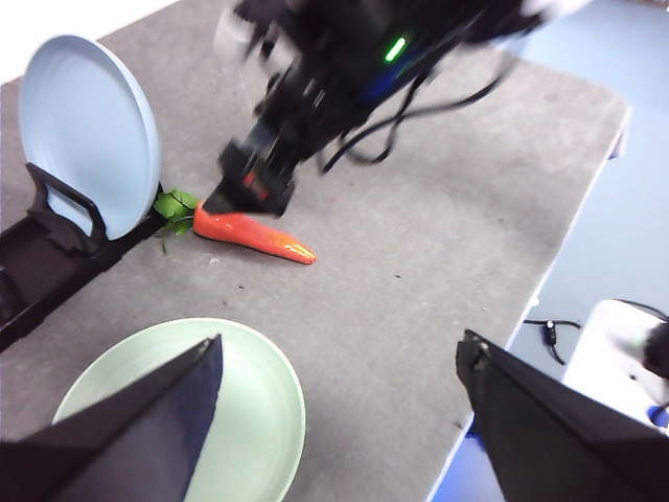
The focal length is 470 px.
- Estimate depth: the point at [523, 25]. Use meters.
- 0.284 m.
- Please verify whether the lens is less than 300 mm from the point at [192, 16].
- Nope.
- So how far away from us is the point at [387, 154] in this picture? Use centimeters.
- 62.3 cm.
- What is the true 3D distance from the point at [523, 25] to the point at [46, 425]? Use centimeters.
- 46.7 cm.
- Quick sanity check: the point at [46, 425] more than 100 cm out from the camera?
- Nope.
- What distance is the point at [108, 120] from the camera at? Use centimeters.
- 46.8 cm.
